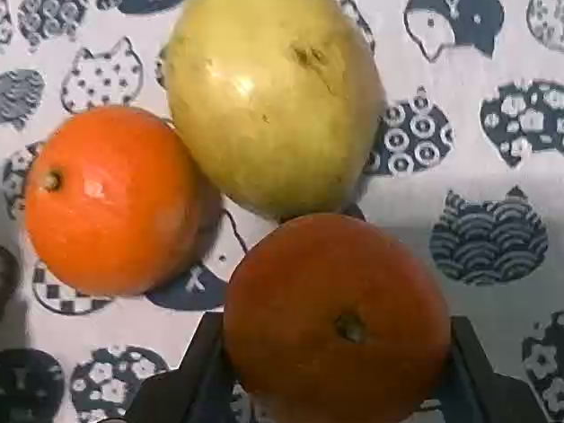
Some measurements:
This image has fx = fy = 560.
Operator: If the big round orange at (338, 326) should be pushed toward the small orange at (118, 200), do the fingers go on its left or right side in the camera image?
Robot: Right.
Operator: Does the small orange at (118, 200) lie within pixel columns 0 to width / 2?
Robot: Yes.
